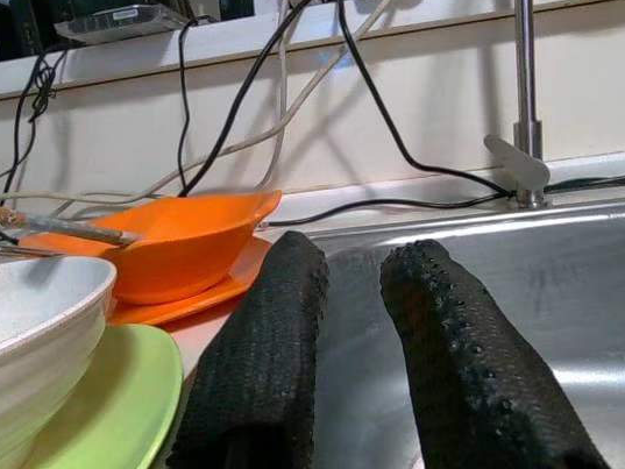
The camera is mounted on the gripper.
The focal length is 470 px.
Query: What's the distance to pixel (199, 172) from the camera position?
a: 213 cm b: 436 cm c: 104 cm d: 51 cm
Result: d
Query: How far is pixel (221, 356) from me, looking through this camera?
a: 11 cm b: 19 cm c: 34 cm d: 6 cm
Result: d
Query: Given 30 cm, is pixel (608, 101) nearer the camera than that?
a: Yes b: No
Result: b
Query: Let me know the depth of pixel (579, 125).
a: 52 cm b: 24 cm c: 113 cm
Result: a
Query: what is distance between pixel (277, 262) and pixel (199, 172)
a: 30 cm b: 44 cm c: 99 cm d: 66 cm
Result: b
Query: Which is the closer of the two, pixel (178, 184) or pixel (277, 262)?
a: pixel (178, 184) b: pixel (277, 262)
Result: b
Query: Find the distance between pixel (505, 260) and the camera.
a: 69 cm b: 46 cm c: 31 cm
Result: b
